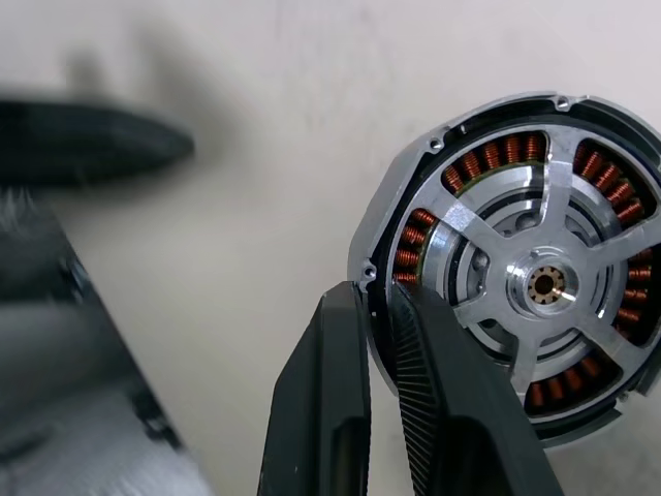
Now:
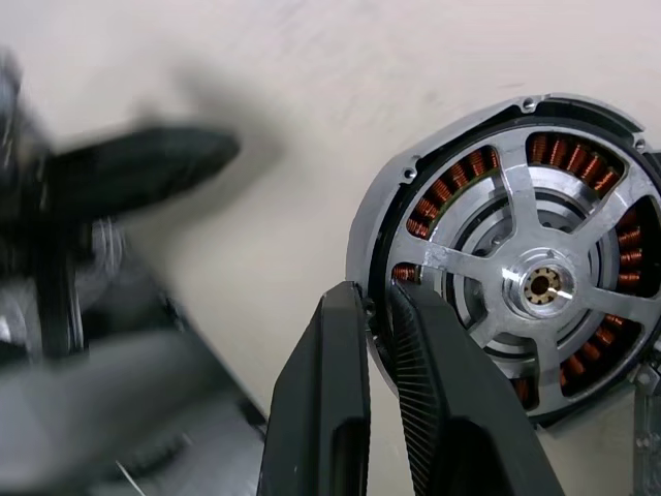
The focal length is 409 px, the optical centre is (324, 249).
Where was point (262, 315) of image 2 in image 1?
[184, 318]
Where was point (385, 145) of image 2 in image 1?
[350, 159]
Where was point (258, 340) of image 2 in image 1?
[175, 346]
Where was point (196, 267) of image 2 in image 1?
[115, 249]
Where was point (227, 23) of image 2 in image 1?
out of view
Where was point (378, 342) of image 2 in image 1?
on the gripper
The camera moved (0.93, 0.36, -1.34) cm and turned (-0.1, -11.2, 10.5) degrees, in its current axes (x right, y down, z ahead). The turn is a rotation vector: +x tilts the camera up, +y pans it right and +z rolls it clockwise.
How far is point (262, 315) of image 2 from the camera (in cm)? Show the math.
Match in image 1: (184, 318)
Lens distortion: small
With the camera's turn undone = (184, 318) rotated by (0.1, 11.2, -10.5) degrees = (282, 331)
Shift in x = 282 - 262 = 20 px
Pixels from centre = 282 - 324 = -42 px
Depth = (focal length · move right - pixels from centre · move ahead) / shift = (409 · 0.93 - (-42) · (-1.34)) / 20 = (380.37 - 56.28) / 20 = 324.09 / 20 = 16.2 cm
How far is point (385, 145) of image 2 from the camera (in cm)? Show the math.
Match in image 1: (350, 159)
Lens distortion: small
With the camera's turn undone = (350, 159) rotated by (0.1, 11.2, -10.5) degrees = (414, 145)
Shift in x = 414 - 385 = 29 px
Pixels from centre = 414 - 324 = 90 px
Depth = (focal length · move right - pixels from centre · move ahead) / shift = (409 · 0.93 - 90 · (-1.34)) / 29 = (380.37 - (-120.6)) / 29 = 500.97 / 29 = 17.3 cm
